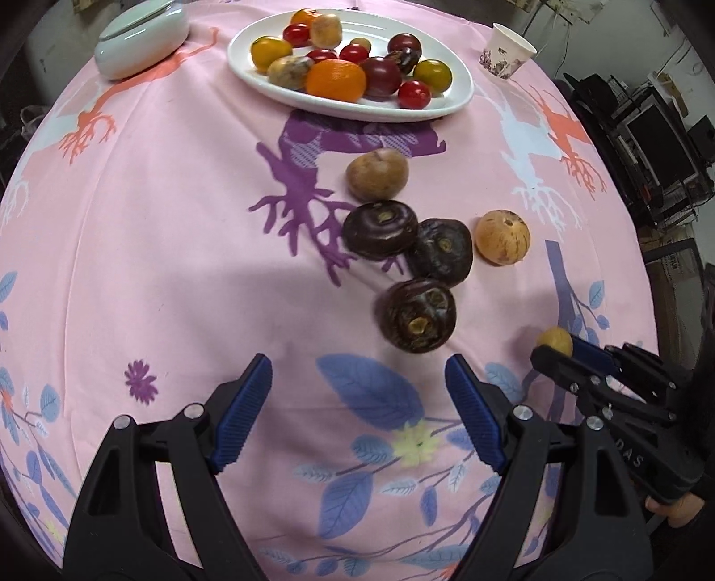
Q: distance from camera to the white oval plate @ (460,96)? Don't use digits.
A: Twenty-one centimetres.
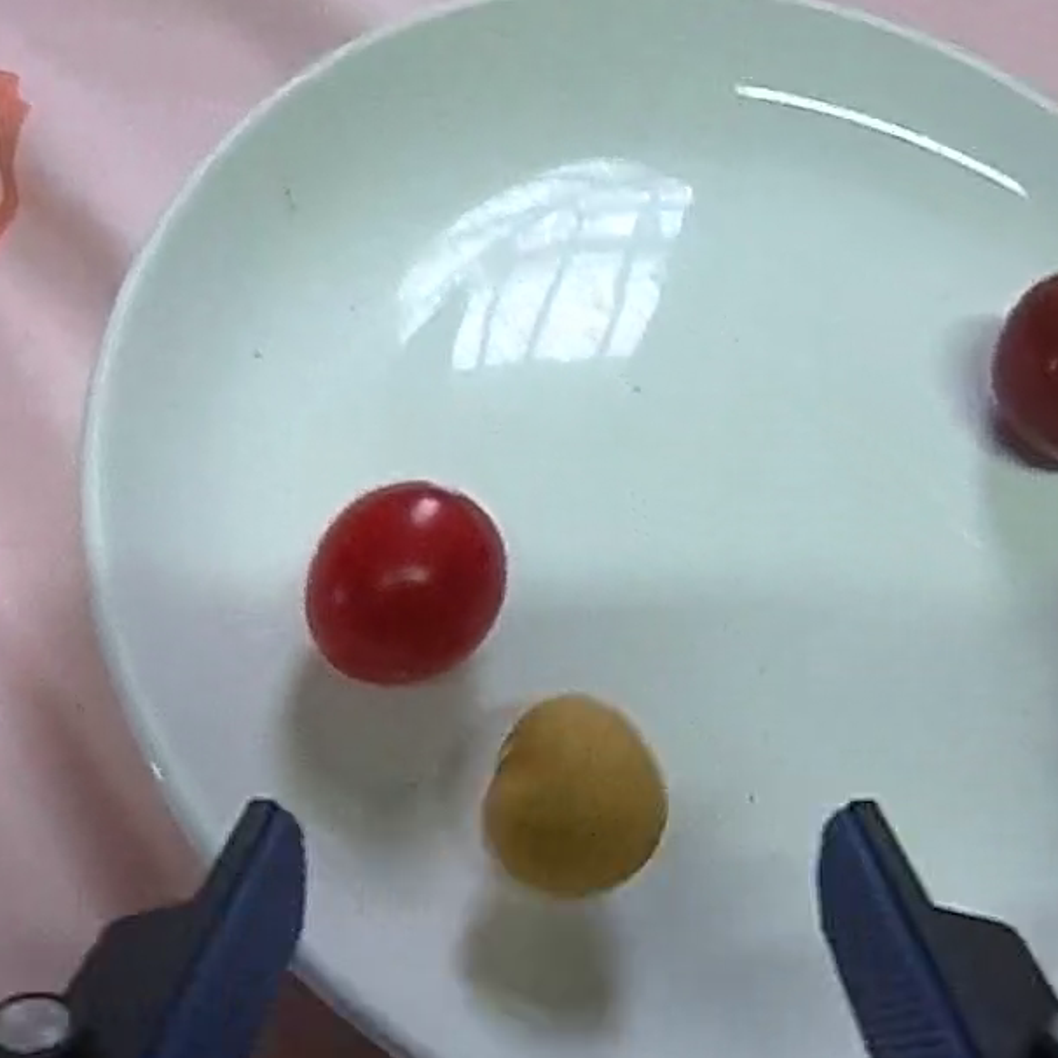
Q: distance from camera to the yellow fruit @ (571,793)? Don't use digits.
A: Fourteen centimetres.
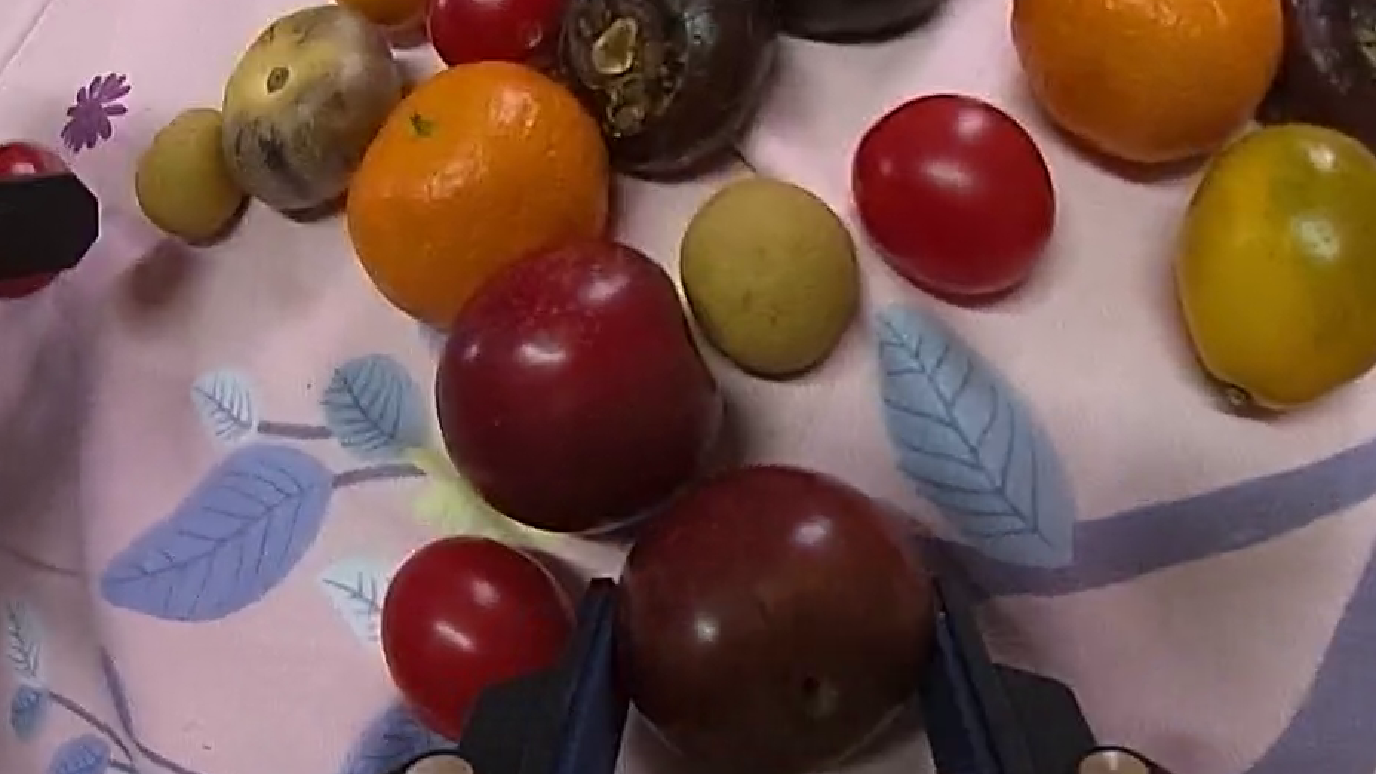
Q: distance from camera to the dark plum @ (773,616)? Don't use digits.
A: Ten centimetres.
